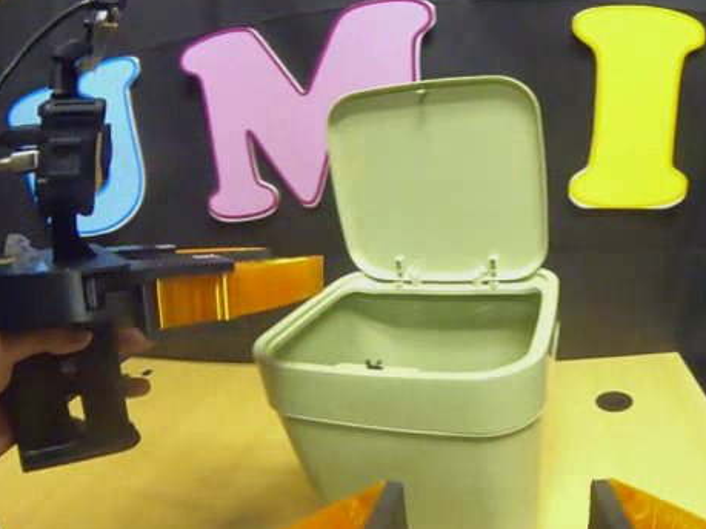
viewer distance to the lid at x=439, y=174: 0.421 meters
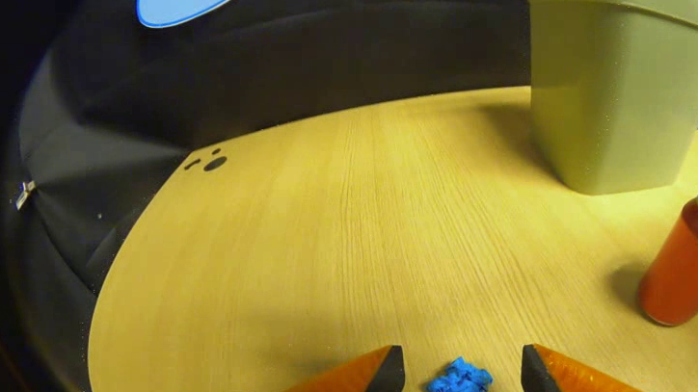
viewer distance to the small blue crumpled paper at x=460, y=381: 0.143 meters
